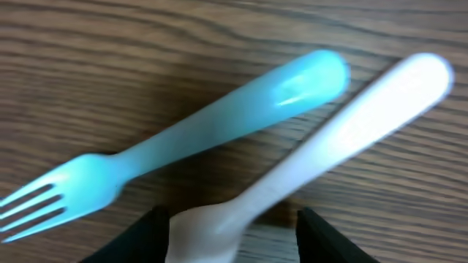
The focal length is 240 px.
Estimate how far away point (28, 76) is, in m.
0.108
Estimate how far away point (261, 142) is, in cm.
10.5
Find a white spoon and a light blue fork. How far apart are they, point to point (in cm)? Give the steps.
White spoon: pixel (208, 226), depth ≈ 10.4 cm
Light blue fork: pixel (301, 85), depth ≈ 9.5 cm
Gap in the image plane ≈ 7.1 cm
Depth gap = 10.4 − 9.5 = 0.9 cm
Distance = √(gap in the image plane² + depth gap²) = √(7.1² + 0.9²) = 7.2 cm
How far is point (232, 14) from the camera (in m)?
0.102
